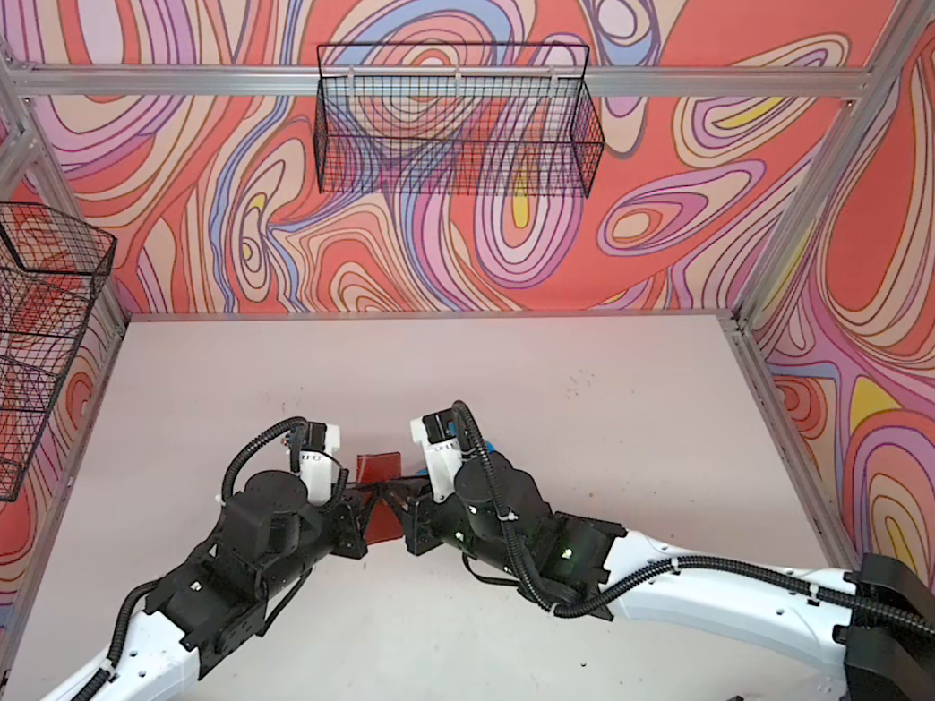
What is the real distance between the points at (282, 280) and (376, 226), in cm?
21.0
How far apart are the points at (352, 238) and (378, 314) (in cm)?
17.5
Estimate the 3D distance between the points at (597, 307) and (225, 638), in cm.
97.3
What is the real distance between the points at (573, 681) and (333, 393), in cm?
57.5
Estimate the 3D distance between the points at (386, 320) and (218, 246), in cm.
33.9
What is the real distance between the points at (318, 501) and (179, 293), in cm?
71.6
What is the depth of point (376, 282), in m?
1.236
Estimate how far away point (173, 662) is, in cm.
51.0
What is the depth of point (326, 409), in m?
1.086
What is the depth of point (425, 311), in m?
1.280
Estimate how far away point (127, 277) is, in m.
1.210
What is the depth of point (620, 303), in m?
1.277
